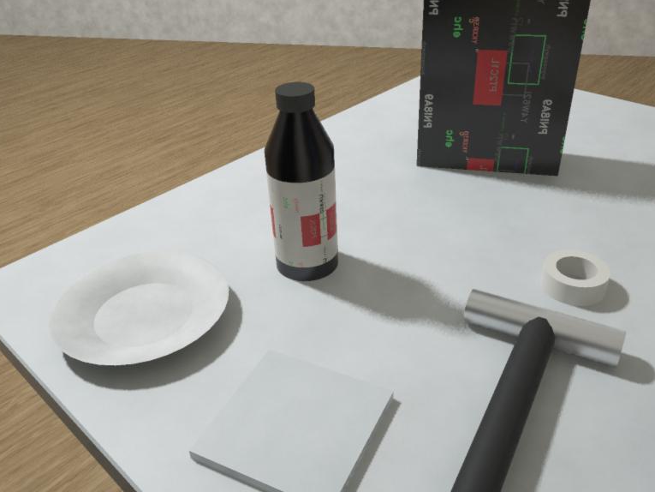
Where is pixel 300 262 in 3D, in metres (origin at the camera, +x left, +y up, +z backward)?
(0.023, -0.014, -0.535)

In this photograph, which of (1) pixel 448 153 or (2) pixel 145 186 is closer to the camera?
(1) pixel 448 153

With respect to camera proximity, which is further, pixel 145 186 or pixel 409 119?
pixel 145 186

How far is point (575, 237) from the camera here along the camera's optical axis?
0.583m

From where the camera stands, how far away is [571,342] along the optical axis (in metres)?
0.447

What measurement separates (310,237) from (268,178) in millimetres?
59

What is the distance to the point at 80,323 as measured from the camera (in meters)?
0.498

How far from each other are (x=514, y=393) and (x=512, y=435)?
3.1 cm

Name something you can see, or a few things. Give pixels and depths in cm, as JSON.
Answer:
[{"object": "hammer", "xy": [521, 380], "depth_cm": 40.9}, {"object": "bottle", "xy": [301, 187], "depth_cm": 49.3}]

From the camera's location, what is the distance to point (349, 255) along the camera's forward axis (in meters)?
0.574

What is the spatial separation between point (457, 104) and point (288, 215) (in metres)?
0.257

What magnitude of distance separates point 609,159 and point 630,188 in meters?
0.066

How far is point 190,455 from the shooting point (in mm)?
398

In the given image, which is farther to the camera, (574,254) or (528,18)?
(528,18)

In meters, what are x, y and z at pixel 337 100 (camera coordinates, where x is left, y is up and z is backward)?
(-0.046, 0.657, -2.840)

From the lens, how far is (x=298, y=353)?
47.3cm

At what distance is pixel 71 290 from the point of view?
52.3 cm

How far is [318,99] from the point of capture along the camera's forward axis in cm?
285.8
